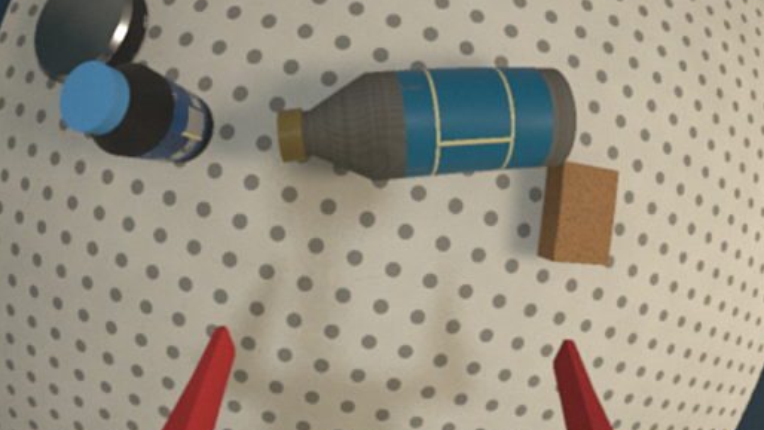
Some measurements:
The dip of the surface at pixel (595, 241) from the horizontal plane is 0°.
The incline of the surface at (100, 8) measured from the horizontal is 0°.
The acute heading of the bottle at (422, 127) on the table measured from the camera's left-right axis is 6°.
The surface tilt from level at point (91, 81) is 0°.
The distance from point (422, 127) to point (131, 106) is 140 millimetres.
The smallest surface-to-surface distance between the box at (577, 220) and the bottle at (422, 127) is 9 millimetres.
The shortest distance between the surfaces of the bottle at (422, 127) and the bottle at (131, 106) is 49 millimetres.
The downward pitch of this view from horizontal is 84°.
